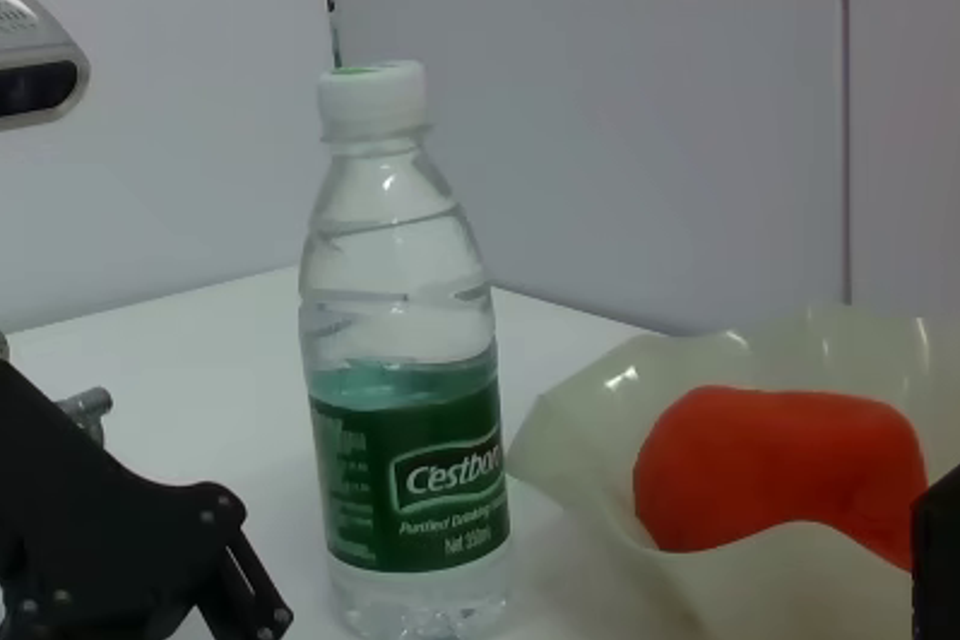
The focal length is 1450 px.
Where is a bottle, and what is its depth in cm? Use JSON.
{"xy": [395, 289], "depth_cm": 42.1}
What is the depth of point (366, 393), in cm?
42.7
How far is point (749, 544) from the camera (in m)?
0.367
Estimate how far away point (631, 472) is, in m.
0.490
